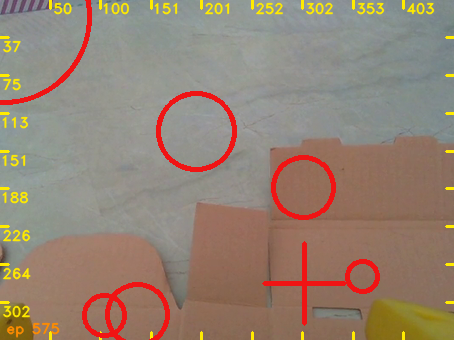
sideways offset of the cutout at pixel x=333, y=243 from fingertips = right by 68 mm
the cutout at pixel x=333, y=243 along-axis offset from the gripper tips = 70 mm
